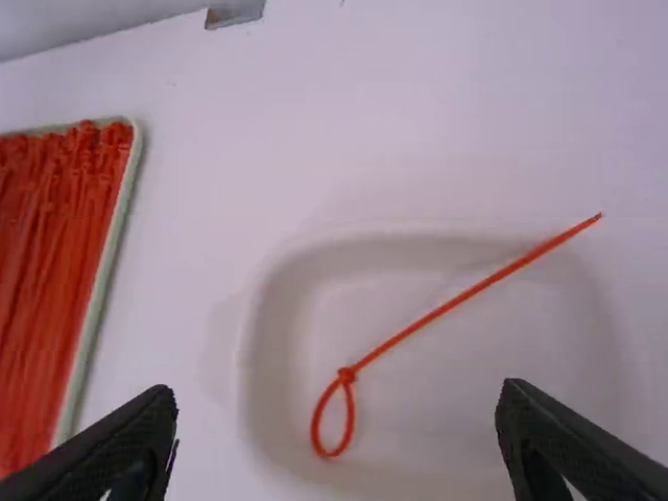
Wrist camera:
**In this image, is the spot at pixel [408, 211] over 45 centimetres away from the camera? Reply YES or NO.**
NO

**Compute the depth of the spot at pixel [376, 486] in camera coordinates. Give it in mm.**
206

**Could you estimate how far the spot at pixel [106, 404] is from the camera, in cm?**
30.2

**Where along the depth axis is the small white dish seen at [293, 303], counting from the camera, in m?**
0.256

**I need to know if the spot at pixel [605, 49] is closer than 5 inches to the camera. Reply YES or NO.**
NO

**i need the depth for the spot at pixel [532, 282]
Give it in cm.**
21.7

